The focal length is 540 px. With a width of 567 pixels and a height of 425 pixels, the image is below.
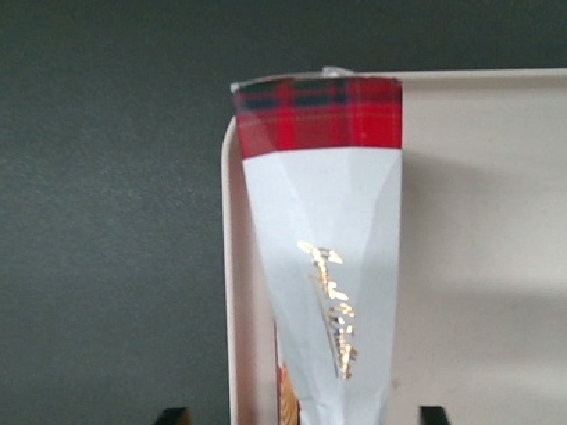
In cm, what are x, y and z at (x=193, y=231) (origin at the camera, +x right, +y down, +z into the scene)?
(-3.8, 0.8, 23.6)

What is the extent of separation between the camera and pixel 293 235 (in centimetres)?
12.1

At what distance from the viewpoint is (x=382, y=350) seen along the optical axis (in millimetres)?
119

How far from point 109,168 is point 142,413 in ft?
0.349

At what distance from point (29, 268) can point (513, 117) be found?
0.217 m

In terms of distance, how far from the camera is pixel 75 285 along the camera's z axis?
0.240m

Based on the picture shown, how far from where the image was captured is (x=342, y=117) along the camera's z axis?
12.3 centimetres

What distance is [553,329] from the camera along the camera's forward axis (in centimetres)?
21.7

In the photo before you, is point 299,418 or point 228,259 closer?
point 299,418

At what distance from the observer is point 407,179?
226mm

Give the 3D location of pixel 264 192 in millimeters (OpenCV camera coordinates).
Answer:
(-4, -4, 126)

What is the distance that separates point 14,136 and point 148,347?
4.20 inches

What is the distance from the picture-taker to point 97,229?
240mm

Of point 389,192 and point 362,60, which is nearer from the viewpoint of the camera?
point 389,192

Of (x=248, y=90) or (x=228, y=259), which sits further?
(x=228, y=259)

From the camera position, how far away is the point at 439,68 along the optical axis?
0.748ft

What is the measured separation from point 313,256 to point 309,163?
0.068ft

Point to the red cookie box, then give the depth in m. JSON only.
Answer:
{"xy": [324, 313], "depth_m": 0.117}
